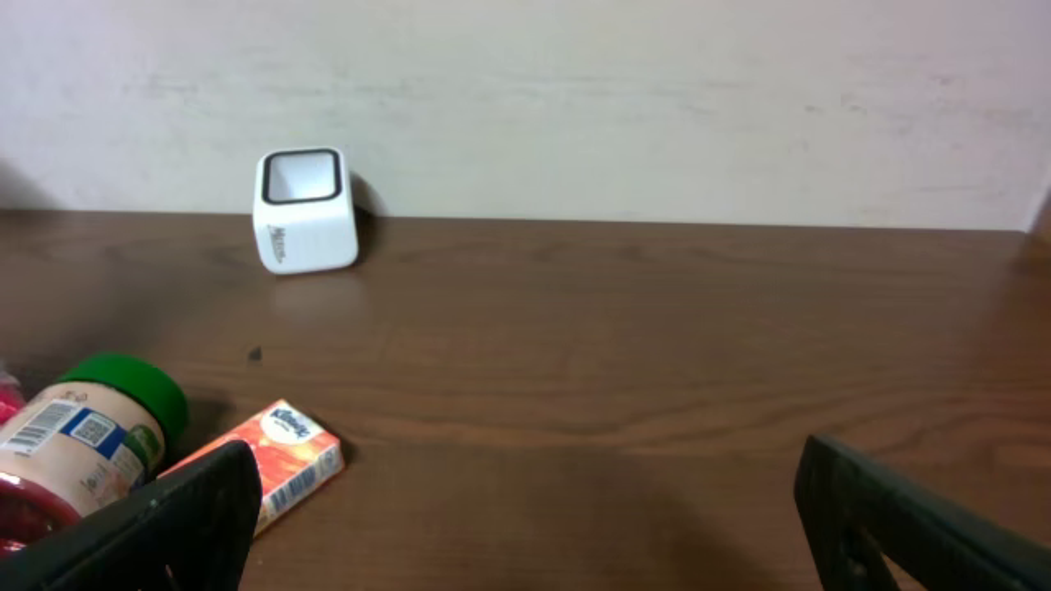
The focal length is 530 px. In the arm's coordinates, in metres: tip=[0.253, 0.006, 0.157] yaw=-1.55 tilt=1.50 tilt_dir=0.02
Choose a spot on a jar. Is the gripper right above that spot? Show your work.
Jar: at (86, 440)
Where the gripper would land: below the picture
Offset right in the picture ≈ -0.200 m
Offset up in the picture ≈ 0.110 m
Picture right, in the arm's axes = (cos(yaw), sin(yaw)) = (cos(-1.55), sin(-1.55)) = (0.021, -1.000)
Picture up, in the arm's axes = (-sin(yaw), cos(yaw)) = (1.000, 0.021)
Move = offset right × picture right + offset up × picture up = -0.200 × (0.021, -1.000) + 0.110 × (1.000, 0.021) = (0.106, 0.202) m
Goal = tip + move = (0.253, 0.006) + (0.106, 0.202) = (0.359, 0.208) m
Distance to move = √(0.106² + 0.202²) = 0.228 m
Lined up (within 0.02 m)? 0.228 ≥ 0.02, so no
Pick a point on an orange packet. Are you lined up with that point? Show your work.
Orange packet: at (293, 445)
Where the gripper would land: below the picture
Offset right in the picture ≈ -0.123 m
Offset up in the picture ≈ 0.140 m
Picture right, in the arm's axes = (cos(yaw), sin(yaw)) = (cos(-1.55), sin(-1.55)) = (0.021, -1.000)
Picture up, in the arm's axes = (-sin(yaw), cos(yaw)) = (1.000, 0.021)
Move = offset right × picture right + offset up × picture up = -0.123 × (0.021, -1.000) + 0.140 × (1.000, 0.021) = (0.137, 0.126) m
Goal = tip + move = (0.253, 0.006) + (0.137, 0.126) = (0.390, 0.132) m
Distance to move = √(0.137² + 0.126²) = 0.186 m
Lined up (within 0.02 m)? 0.186 ≥ 0.02, so no
